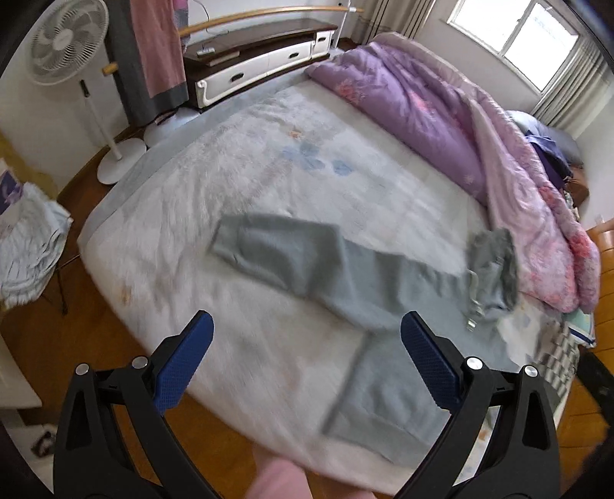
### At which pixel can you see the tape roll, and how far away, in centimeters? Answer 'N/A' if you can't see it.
N/A

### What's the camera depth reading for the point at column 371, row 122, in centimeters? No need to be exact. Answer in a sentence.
I'd estimate 72 cm.

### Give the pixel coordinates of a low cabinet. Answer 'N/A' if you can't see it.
column 261, row 57

